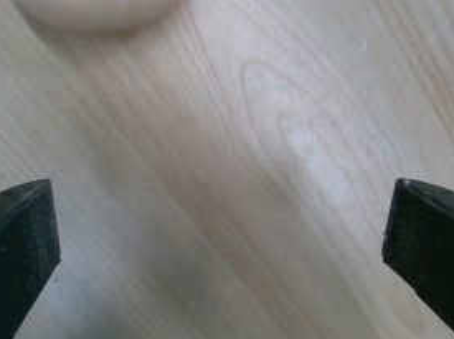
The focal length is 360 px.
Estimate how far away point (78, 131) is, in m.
0.12
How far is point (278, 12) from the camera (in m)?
0.12
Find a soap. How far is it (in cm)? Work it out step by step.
Position in the image: (98, 4)
Endpoints: (25, 10), (170, 10)
Size in pixels = 170 - 25 = 145 px
Actual size ≈ 4.4 cm
Distance = focal length * actual size / size in pixels = 360 * 4.4 / 145 = 10.9 cm
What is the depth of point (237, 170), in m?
0.12
